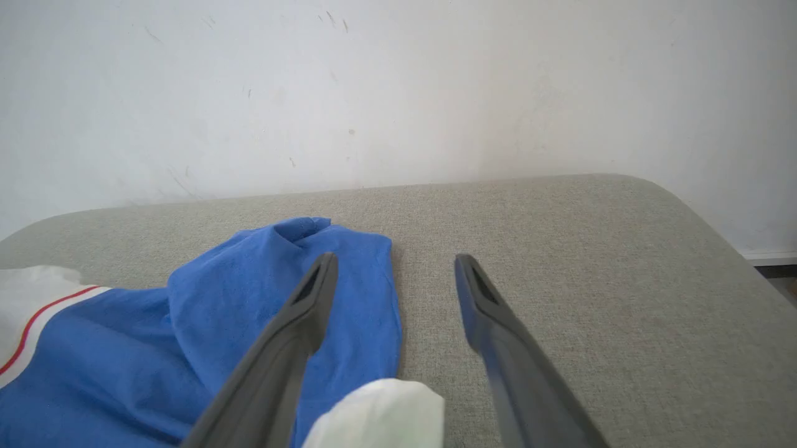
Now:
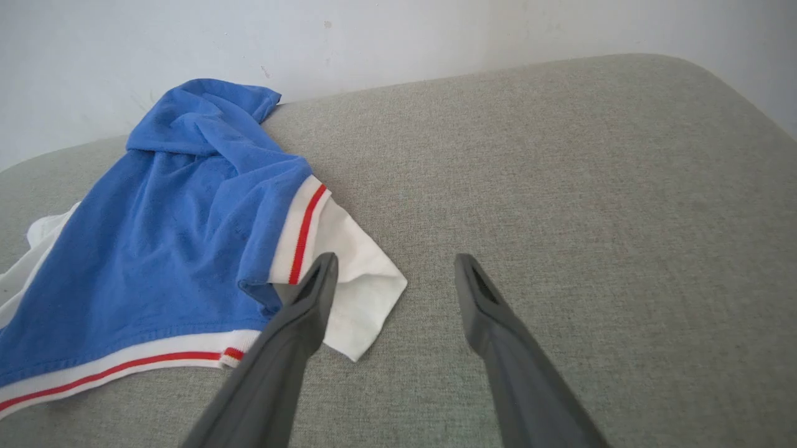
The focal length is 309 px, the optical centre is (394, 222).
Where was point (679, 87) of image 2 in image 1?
[644, 210]
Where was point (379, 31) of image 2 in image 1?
[394, 140]
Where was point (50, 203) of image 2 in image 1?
[85, 267]
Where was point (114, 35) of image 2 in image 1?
[167, 122]
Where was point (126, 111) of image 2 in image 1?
[161, 181]
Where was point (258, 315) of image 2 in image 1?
hidden
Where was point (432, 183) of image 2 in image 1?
[434, 285]
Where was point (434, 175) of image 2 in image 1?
[437, 277]
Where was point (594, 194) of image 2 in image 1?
[571, 306]
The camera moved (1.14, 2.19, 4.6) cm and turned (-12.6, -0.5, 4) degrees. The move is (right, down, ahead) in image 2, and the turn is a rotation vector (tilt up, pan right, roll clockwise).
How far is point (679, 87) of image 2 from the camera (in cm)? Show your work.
In image 1: (644, 210)
Lens distortion: too large to triangulate
Depth ≈ 27.9 cm
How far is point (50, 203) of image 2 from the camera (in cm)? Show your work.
In image 1: (85, 267)
Lens distortion: too large to triangulate
Depth ≈ 32.6 cm
